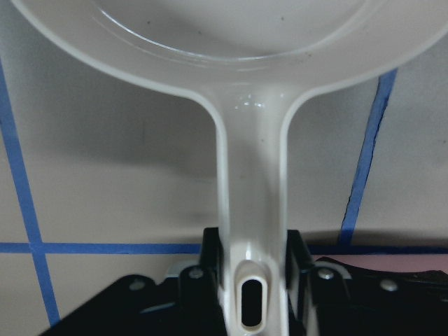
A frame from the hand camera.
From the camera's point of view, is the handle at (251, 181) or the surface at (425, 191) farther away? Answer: The surface at (425, 191).
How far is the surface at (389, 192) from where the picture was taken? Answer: 24.7 cm.
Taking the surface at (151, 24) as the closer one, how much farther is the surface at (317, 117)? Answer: 3.0 cm.
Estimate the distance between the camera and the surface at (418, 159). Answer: 23.7 cm.
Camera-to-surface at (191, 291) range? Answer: 9.8 cm.
